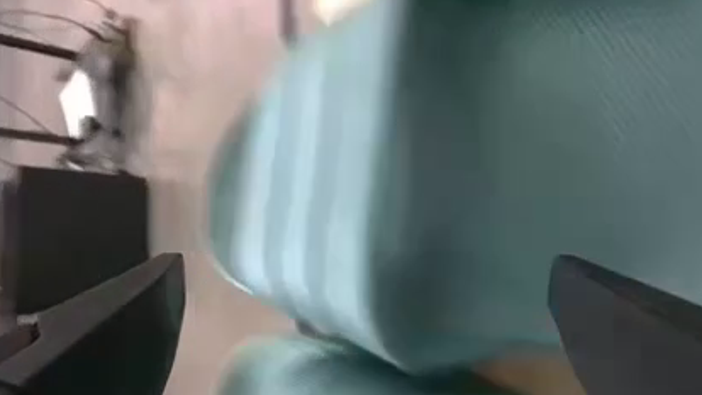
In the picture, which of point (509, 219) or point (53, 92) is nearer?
point (509, 219)

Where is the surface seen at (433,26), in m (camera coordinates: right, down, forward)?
(0.020, -0.042, 0.135)

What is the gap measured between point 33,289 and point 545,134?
2.278m

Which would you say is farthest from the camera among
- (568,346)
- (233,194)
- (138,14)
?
(138,14)

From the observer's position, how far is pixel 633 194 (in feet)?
0.400

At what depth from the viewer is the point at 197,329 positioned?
2101 millimetres

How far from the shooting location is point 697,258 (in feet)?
0.371

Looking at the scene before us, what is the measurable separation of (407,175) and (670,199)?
0.055 meters

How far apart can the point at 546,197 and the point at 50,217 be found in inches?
91.49

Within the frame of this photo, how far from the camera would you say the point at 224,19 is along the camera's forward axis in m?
2.088

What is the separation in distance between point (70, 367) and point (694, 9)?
0.427 feet

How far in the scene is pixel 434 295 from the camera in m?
0.132

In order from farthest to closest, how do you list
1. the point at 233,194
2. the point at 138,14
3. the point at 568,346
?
1. the point at 138,14
2. the point at 233,194
3. the point at 568,346

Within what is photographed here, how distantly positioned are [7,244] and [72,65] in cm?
131.5

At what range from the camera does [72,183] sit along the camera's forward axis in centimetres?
218.4

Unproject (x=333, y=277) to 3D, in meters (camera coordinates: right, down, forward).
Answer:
(-0.005, 0.020, 0.137)

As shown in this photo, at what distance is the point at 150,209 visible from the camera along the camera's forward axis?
7.823ft

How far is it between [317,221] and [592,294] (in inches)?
2.72

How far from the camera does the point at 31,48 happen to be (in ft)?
9.022

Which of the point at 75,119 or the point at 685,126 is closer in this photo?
the point at 685,126

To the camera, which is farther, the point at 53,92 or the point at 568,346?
the point at 53,92

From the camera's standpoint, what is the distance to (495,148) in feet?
0.455

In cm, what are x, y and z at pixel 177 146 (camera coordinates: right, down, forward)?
(-73.4, -21.5, 227.1)
